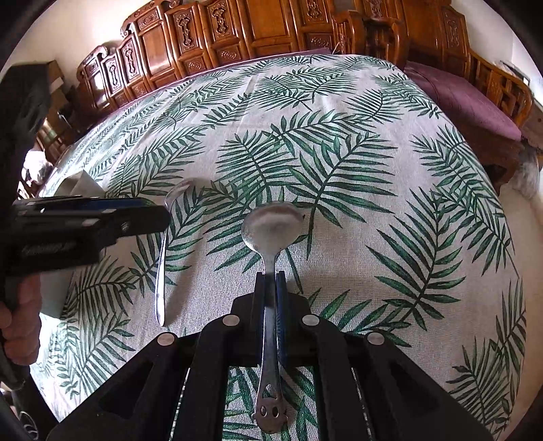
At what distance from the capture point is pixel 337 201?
15.1cm

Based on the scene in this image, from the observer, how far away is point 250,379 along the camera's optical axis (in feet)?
0.329

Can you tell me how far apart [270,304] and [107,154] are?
44.9cm

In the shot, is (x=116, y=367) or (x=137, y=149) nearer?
(x=116, y=367)

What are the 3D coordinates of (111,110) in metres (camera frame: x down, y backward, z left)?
(-0.953, -1.109, 1.271)

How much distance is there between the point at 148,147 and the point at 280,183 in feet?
0.790

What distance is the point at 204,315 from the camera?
0.127 meters

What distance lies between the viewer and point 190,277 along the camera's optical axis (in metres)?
0.143

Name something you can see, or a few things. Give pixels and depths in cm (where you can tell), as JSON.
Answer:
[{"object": "purple cushion", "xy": [468, 98]}, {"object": "flat spoon", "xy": [163, 251], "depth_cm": 16.1}]

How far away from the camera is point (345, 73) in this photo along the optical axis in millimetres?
288

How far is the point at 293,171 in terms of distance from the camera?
0.176 m

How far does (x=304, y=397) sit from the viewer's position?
90 mm

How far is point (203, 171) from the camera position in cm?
20.2

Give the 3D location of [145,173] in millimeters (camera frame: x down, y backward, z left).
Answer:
(-73, -231, 162)

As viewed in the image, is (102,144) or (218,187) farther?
(102,144)

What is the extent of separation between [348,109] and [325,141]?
80mm

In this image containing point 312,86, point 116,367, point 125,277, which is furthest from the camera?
point 312,86

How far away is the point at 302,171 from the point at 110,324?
0.223m
